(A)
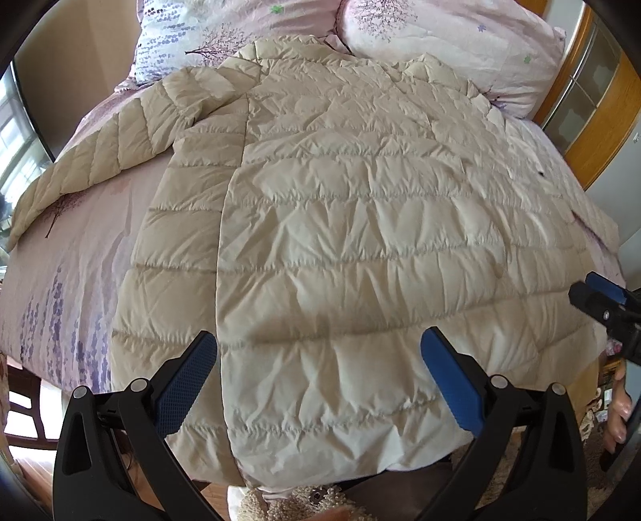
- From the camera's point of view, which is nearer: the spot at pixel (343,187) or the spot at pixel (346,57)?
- the spot at pixel (343,187)
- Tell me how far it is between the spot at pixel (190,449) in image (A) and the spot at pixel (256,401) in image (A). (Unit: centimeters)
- 5.6 cm
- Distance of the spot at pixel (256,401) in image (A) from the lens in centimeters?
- 11.3 cm
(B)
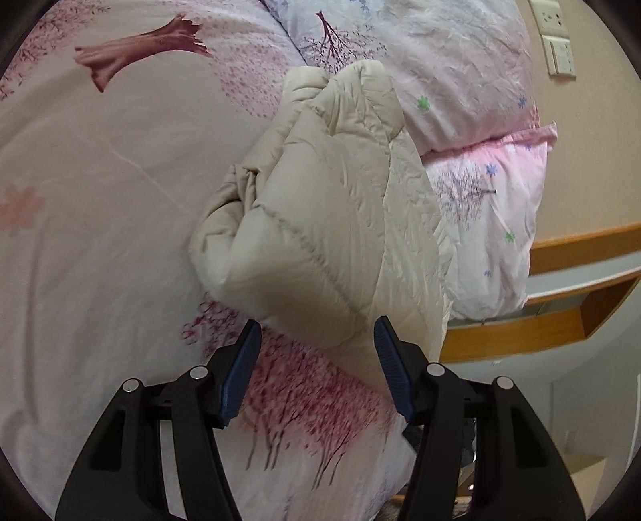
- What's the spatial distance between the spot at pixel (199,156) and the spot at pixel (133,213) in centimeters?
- 4.7 cm
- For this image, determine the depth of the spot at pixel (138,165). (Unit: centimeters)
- 7.4 cm
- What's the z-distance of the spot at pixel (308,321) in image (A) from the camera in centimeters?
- 13.4 cm
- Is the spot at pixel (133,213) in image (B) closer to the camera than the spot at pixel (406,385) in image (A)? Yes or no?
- yes
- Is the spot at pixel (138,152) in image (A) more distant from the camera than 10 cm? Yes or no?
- yes
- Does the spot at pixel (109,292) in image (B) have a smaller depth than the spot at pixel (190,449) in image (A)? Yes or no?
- yes
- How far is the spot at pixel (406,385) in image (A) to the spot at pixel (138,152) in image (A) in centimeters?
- 32.2 cm
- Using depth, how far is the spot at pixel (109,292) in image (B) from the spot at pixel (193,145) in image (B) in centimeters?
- 8.0 cm
